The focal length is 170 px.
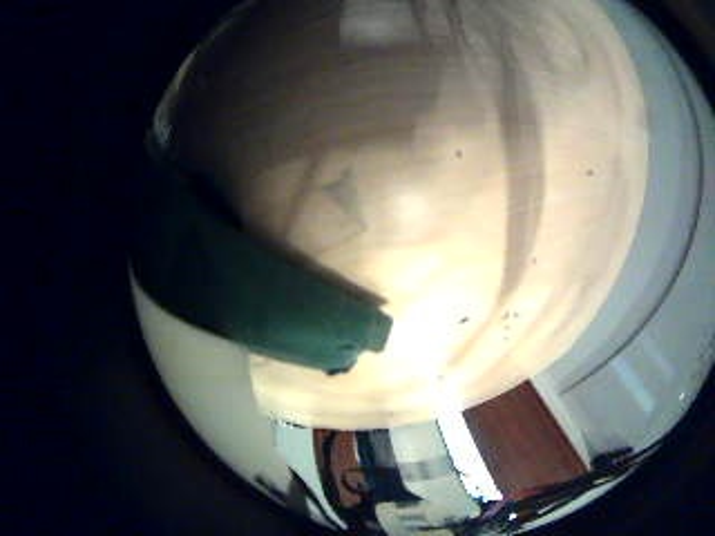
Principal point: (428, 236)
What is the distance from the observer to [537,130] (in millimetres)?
37

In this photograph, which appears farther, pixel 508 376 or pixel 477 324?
pixel 508 376

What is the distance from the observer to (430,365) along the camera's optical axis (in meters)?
0.069

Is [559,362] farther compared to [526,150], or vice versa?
[559,362]

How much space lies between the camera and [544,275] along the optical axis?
63mm

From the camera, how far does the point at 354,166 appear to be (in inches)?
1.23

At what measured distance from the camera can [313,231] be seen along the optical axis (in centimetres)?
3.4

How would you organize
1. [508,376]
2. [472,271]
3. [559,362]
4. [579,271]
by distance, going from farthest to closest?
[559,362] → [508,376] → [579,271] → [472,271]

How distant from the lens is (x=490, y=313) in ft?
0.204

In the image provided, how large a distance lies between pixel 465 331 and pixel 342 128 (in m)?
0.078

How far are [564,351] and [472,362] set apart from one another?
258 mm

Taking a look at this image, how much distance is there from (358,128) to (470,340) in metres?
0.086

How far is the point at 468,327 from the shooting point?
0.204 ft

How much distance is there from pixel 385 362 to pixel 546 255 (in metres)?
0.081

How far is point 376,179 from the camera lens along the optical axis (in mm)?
33

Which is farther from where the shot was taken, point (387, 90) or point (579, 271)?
point (579, 271)

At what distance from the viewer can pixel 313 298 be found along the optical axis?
0.109 ft

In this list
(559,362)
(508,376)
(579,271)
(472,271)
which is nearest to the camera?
(472,271)

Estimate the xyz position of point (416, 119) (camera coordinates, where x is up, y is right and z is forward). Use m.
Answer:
(0.025, -0.003, 0.031)

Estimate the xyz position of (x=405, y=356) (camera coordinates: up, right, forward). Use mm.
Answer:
(-51, -10, 61)

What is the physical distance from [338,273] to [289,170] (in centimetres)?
2.7

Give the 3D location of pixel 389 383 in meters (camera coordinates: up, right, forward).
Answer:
(-0.080, -0.022, 0.071)

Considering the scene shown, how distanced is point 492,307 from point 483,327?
0.042ft
